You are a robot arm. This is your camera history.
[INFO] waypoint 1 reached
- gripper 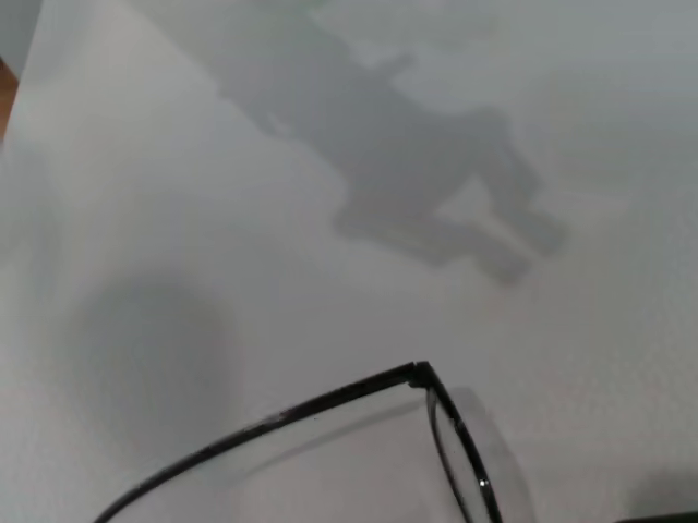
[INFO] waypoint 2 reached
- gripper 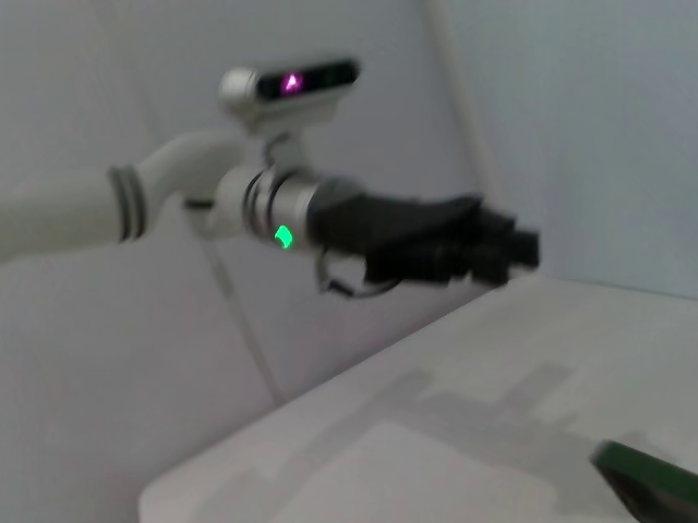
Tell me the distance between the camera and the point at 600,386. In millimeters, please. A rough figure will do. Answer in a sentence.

I'd estimate 616 millimetres.

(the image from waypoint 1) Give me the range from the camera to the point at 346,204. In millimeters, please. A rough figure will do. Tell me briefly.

Roughly 323 millimetres from the viewpoint.

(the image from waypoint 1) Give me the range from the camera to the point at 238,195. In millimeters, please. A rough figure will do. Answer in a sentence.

That's 334 millimetres.

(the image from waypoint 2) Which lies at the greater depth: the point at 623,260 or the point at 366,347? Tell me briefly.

Probably the point at 366,347.

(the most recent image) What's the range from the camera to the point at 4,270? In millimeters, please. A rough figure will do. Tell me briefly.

758 millimetres or so.

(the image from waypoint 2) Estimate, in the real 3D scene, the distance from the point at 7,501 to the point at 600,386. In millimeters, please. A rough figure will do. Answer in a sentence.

That's roughly 674 millimetres.

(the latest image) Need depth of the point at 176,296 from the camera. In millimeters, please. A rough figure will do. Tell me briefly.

834 millimetres from the camera.

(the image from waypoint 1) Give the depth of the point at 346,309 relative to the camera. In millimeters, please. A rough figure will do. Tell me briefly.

About 294 millimetres from the camera.

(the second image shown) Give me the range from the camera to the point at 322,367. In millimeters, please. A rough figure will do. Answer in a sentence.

The depth is 917 millimetres.

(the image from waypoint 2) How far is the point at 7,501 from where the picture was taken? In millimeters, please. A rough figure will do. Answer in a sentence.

It's roughly 776 millimetres from the lens.

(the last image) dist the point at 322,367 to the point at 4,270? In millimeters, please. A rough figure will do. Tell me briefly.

Just about 410 millimetres.

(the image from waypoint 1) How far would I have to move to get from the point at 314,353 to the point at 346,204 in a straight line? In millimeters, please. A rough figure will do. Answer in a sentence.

It's about 78 millimetres.

